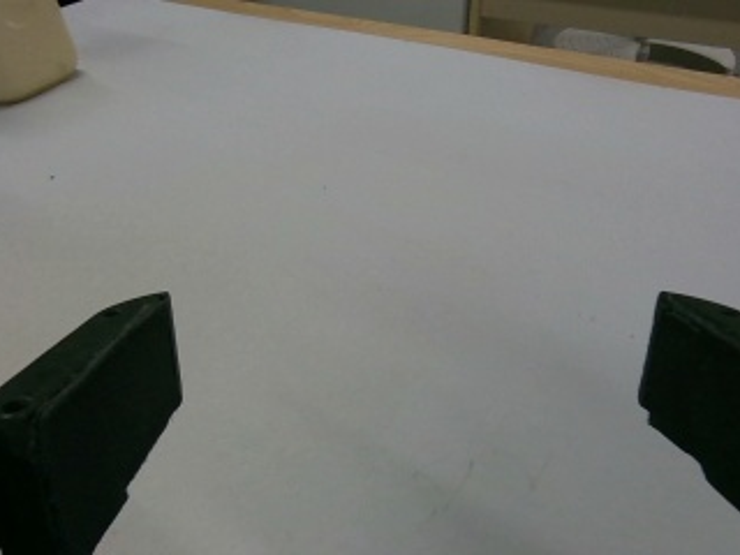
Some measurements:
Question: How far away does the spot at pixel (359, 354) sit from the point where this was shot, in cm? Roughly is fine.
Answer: 19 cm

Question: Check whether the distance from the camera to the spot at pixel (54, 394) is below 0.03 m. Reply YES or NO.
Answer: NO

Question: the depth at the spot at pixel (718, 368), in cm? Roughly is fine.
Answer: 8 cm

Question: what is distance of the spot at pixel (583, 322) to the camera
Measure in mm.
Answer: 193 mm

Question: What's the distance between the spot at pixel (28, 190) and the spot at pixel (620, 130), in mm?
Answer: 344 mm

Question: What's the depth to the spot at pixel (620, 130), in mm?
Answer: 298 mm

